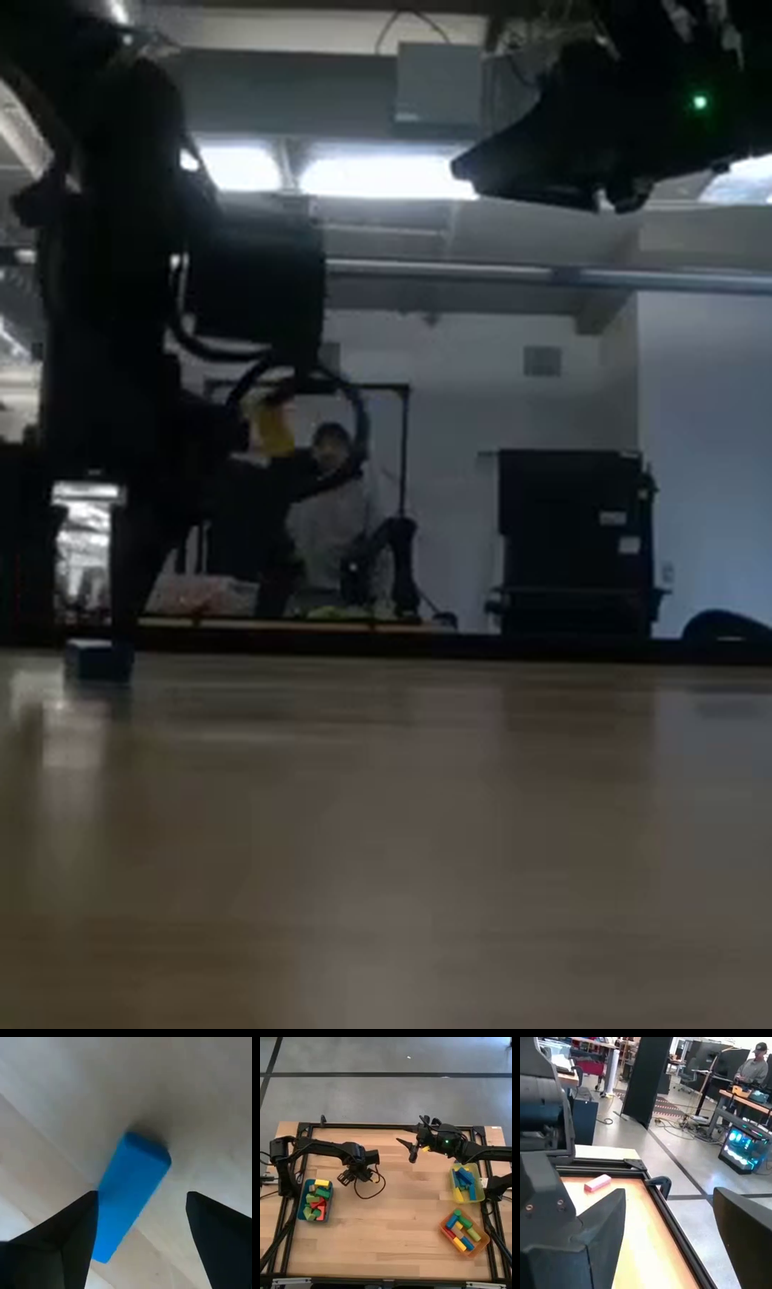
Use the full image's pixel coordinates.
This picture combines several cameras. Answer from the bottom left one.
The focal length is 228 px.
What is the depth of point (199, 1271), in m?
0.149
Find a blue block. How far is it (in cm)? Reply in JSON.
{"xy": [131, 1194], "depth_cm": 11.1}
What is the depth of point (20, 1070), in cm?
10.2
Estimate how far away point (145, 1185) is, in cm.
10.9
